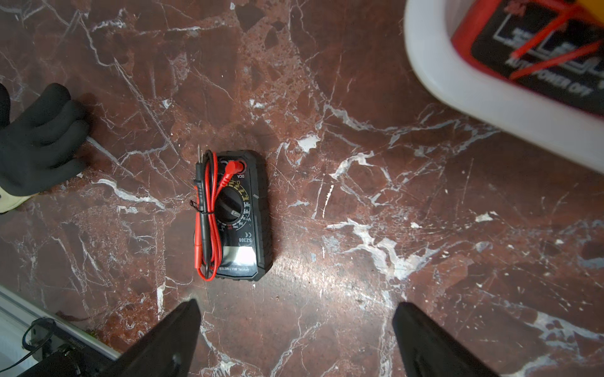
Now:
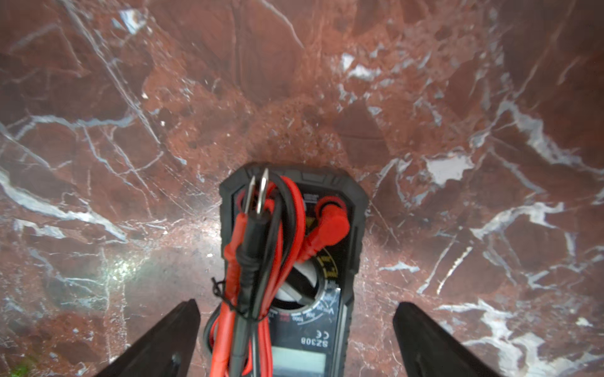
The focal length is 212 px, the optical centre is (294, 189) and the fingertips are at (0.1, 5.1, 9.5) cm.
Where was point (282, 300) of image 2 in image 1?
[228, 218]
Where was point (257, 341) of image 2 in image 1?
[209, 225]
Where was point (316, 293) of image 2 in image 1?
[241, 210]
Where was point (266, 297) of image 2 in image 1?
[209, 201]
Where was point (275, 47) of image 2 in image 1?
[222, 102]
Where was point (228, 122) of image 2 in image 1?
[206, 139]
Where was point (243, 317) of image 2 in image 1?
[202, 213]
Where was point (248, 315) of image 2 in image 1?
[204, 212]
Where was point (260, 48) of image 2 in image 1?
[216, 104]
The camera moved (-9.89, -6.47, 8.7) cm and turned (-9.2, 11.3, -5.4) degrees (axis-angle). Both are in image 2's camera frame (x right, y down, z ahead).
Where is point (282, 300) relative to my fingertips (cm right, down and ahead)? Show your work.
Match in image 1: (228, 218)
Lens distortion: small
Corrected for the turn = (228, 218) rotated by (9.2, -11.3, 5.4) degrees = (178, 176)
Shift in y = 176 - 300 = -124 px
Pixels from centre = 176 - 189 = -13 px
Depth = (focal length * move down - pixels from centre * move ahead) / shift = (212 * (-6.47) - (-13) * 8.7) / (-124) = (-1371.64 - (-113.1)) / (-124) = -1258.54 / (-124) = 10.1 cm
Right of the camera: about -0.6 cm
Down from the camera: about 5.0 cm
Offset = (right, down, depth) - fingertips = (-0.6, 5.0, 10.1) - (0.1, 5.1, 9.5) = (-0.7, -0.1, 0.6) cm
Between the fingers? maybe
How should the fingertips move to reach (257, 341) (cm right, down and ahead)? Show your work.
Match in image 1: (209, 225)
Lens distortion: small
Corrected for the turn = (209, 225) rotated by (9.2, -11.3, 5.4) degrees = (155, 182)
Shift in y = 182 - 341 = -159 px
Pixels from centre = 182 - 189 = -7 px
Depth = (focal length * move down - pixels from centre * move ahead) / shift = (212 * (-6.47) - (-7) * 8.7) / (-159) = (-1371.64 - (-60.9)) / (-159) = -1310.74 / (-159) = 8.2 cm
Right of the camera: about -1.4 cm
Down from the camera: about 5.5 cm
Offset = (right, down, depth) - fingertips = (-1.4, 5.5, 8.2) - (0.1, 5.1, 9.5) = (-1.5, 0.4, -1.3) cm
Between the fingers? yes
